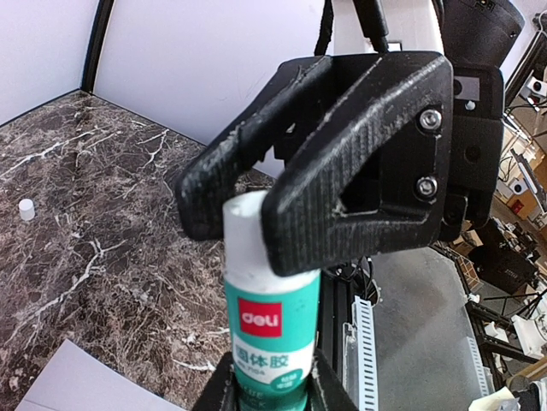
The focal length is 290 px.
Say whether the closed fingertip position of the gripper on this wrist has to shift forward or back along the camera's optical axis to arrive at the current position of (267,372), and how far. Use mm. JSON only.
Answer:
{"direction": "back", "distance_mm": 27}

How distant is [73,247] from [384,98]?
1.360ft

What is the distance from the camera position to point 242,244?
0.058 m

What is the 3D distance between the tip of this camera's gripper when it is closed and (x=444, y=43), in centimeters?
17.7

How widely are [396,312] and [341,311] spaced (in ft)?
0.480

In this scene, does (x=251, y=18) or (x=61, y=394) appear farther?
(x=251, y=18)

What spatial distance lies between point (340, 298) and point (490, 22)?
0.474 meters

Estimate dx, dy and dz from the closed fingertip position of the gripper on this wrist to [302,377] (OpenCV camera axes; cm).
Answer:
(0.7, -0.9, -2.3)

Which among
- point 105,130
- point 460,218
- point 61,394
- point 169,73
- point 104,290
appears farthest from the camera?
point 169,73

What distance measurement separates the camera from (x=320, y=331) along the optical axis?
0.427 metres

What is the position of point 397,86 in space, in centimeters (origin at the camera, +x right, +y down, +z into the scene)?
(3.3, -3.1, 6.6)

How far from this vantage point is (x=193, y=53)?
2.076 ft

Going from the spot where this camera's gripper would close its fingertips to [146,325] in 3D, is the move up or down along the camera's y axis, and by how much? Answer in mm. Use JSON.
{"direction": "down", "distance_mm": 91}

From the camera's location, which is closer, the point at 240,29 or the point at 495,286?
the point at 240,29

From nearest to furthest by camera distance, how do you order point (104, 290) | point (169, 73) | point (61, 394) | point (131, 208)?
point (61, 394)
point (104, 290)
point (131, 208)
point (169, 73)

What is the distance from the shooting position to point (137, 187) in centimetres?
48.7

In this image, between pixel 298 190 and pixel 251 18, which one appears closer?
pixel 298 190

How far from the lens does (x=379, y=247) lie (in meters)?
0.075

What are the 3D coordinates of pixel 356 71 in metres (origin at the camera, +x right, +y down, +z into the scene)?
(0.034, -0.050, 0.098)

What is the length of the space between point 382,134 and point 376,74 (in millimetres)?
21

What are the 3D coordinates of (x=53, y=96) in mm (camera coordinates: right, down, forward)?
(-551, -286, 583)

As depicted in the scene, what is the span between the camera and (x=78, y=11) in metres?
0.499

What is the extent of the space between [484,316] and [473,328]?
3.22 inches

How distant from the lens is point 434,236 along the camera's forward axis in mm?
94

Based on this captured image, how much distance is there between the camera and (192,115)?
726mm

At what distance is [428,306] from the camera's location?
0.589 meters
